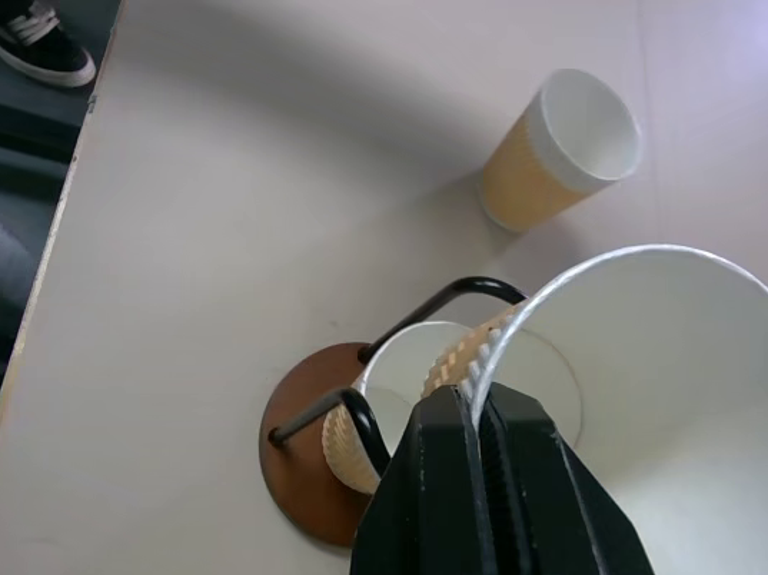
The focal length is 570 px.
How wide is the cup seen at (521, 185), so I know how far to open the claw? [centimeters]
6.3 centimetres
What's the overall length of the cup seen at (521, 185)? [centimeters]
10.2 centimetres
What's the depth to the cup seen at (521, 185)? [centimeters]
34.4 centimetres
